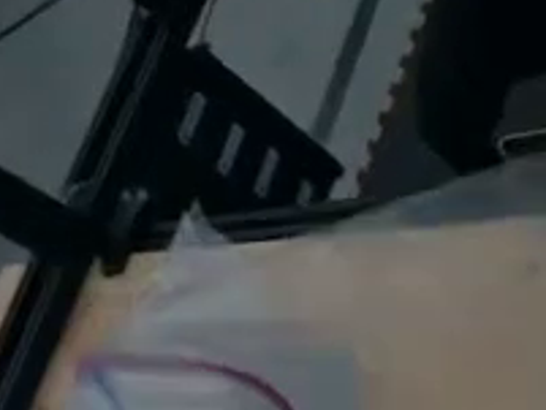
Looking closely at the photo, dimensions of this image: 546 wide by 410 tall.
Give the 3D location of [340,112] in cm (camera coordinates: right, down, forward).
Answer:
(13.6, -18.4, 183.8)

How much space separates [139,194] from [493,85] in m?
0.28

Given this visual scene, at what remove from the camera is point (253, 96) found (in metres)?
0.76

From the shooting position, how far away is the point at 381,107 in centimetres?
174.3

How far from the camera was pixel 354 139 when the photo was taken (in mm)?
1751

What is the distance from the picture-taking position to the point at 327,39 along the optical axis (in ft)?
6.65

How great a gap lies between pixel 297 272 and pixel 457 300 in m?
0.11

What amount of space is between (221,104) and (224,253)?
245mm

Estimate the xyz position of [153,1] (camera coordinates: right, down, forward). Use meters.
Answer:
(-0.101, -0.168, 0.750)

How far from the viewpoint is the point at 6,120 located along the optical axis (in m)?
3.36

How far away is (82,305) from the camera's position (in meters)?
0.64

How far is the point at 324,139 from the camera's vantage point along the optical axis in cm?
182.7

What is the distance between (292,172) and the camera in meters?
0.78

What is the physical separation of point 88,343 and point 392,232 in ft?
0.89

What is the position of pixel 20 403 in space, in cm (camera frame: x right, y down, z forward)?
(-18.3, 14.3, 61.5)

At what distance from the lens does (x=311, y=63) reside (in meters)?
2.03
